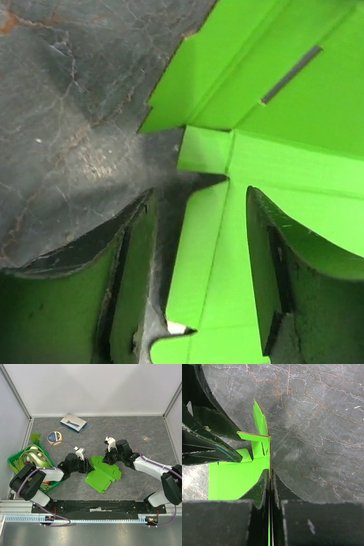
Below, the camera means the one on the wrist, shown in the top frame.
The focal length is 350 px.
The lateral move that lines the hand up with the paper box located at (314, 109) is 5.1 cm to the right.
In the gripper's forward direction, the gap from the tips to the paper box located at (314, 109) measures 3.2 cm.
